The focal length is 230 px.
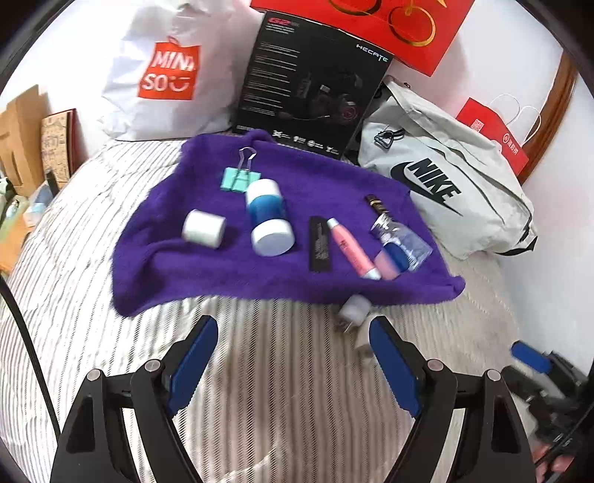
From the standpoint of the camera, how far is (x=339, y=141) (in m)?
0.369

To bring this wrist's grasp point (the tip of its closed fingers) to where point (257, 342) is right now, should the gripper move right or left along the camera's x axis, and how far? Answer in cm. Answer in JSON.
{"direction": "left", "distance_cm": 2.8}

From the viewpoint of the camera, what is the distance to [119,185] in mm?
215

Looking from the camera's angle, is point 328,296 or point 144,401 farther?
point 328,296

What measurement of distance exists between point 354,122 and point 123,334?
16.88 inches

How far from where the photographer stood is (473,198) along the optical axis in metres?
0.275

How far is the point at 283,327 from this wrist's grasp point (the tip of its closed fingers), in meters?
0.059

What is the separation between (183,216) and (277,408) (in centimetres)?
18.4

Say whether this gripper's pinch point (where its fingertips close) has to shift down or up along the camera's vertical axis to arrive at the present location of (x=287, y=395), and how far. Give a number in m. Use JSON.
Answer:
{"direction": "down", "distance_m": 0.069}

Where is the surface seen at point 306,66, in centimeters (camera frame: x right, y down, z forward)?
(1.9, -29.0, 25.6)

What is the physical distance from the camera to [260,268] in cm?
16.9

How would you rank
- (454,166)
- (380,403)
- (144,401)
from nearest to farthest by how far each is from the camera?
(144,401) < (380,403) < (454,166)

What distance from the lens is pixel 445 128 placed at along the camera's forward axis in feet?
0.916

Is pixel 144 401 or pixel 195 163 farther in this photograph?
pixel 195 163

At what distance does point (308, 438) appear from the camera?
130 mm

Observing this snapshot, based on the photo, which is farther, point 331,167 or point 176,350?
point 331,167

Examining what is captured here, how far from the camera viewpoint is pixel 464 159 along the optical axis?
28.3 cm

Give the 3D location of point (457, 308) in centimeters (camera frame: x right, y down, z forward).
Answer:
(24.1, 7.5, 26.6)

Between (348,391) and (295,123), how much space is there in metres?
0.387

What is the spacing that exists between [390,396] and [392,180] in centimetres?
31.6

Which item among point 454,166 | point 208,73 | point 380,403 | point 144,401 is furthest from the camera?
point 454,166

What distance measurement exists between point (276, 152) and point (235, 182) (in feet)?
0.273

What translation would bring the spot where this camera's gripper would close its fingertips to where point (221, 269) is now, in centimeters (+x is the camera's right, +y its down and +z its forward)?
(-5.2, -2.6, 2.8)

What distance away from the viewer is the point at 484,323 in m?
0.271

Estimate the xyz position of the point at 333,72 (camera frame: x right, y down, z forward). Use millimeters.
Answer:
(62, -286, 263)

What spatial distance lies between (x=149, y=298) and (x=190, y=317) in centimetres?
3.7

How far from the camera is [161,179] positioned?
24.2cm
